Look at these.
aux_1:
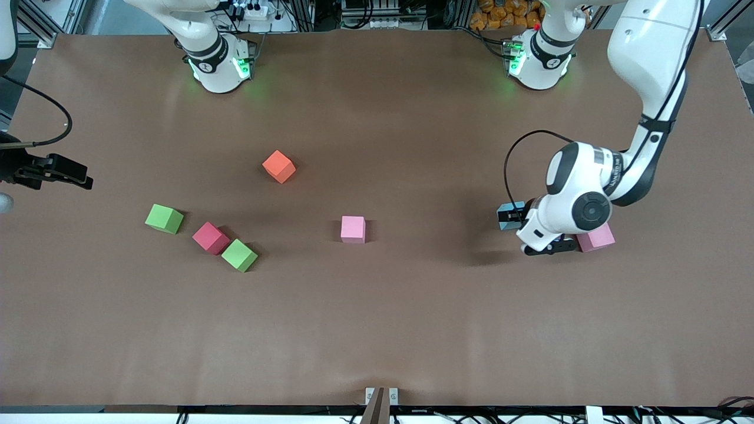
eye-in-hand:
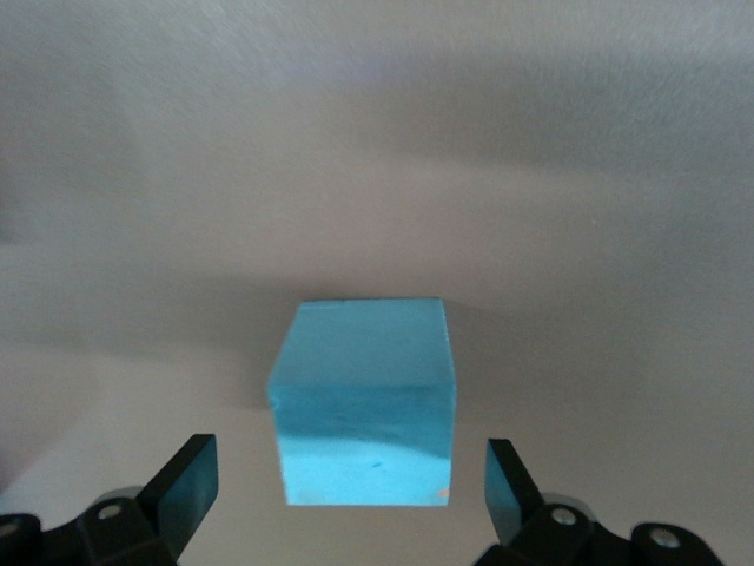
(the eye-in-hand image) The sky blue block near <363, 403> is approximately 2.4 in in width.
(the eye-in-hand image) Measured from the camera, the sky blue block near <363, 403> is 6.0 in away.
